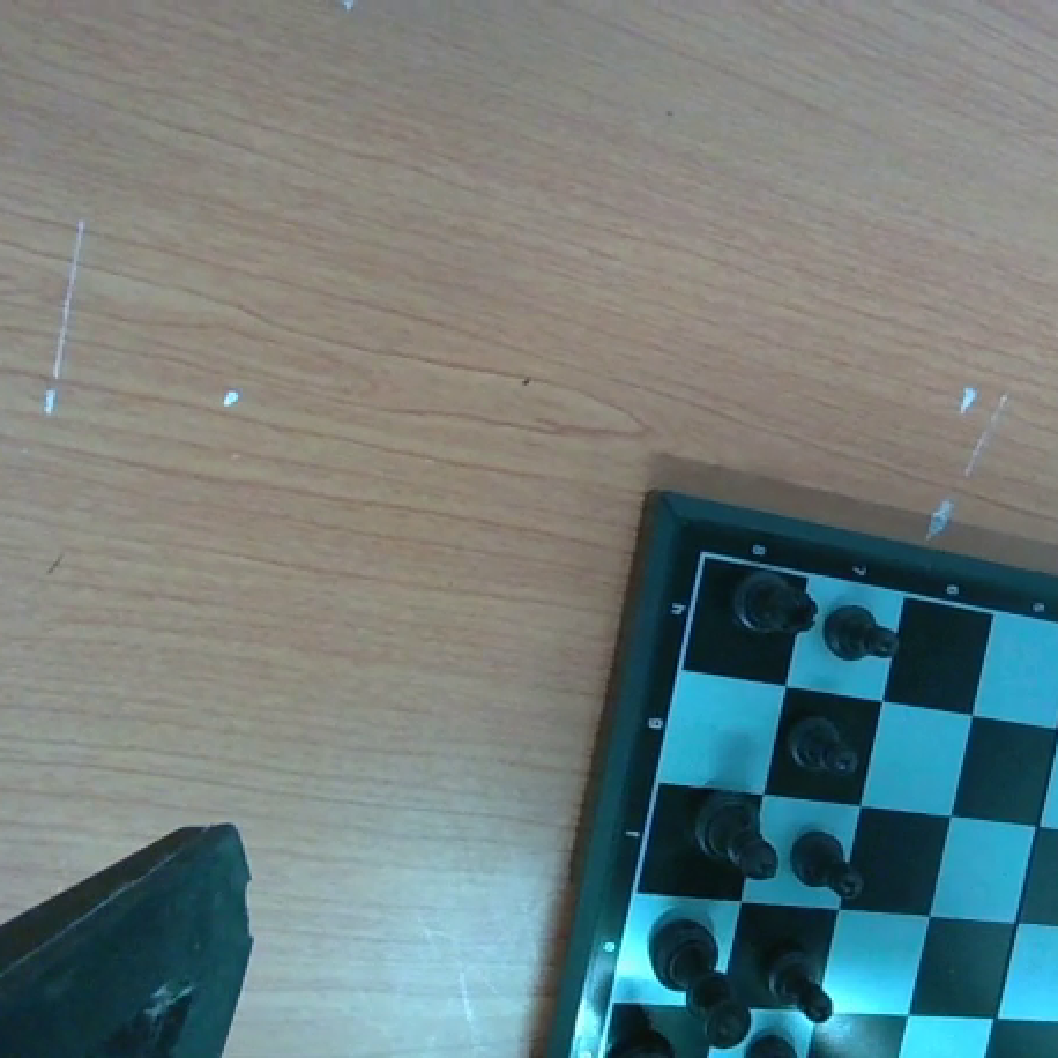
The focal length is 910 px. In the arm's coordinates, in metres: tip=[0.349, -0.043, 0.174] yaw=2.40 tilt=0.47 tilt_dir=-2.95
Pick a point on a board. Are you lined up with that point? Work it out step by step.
Board: pixel (1045, 710)
Where the gripper would land: (497, 650)
Offset right in the picture ≈ 0.167 m
Offset up in the picture ≈ -0.024 m
Picture right, in the arm's axes = (cos(yaw), sin(yaw)) = (cos(2.40), sin(2.40)) = (-0.737, 0.675)
Picture up, in the arm's axes = (-sin(yaw), cos(yaw)) = (-0.675, -0.737)
Move = offset right × picture right + offset up × picture up = 0.167 × (-0.737, 0.675) + (-0.024) × (-0.675, -0.737) = (-0.107, 0.130) m
New position = tip + move = (0.349, -0.043) + (-0.107, 0.130) = (0.242, 0.087) m
Length of the move = √((-0.107)² + 0.130²) = 0.168 m
Lined up (within 0.02 m)? 0.168 ≥ 0.02, so no
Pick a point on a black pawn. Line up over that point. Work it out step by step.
Black pawn: pixel (818, 860)
Where the gripper would land: (497, 650)
Offset right in the picture ≈ 0.087 m
Offset up in the picture ≈ -0.061 m
Picture right, in the arm's axes = (cos(yaw), sin(yaw)) = (cos(2.40), sin(2.40)) = (-0.737, 0.675)
Picture up, in the arm's axes = (-sin(yaw), cos(yaw)) = (-0.675, -0.737)
Move = offset right × picture right + offset up × picture up = 0.087 × (-0.737, 0.675) + (-0.061) × (-0.675, -0.737) = (-0.023, 0.104) m
New position = tip + move = (0.349, -0.043) + (-0.023, 0.104) = (0.326, 0.061) m
Length of the move = √((-0.023)² + 0.104²) = 0.107 m
Already lined up (within 0.02 m)? 0.107 ≥ 0.02, so no
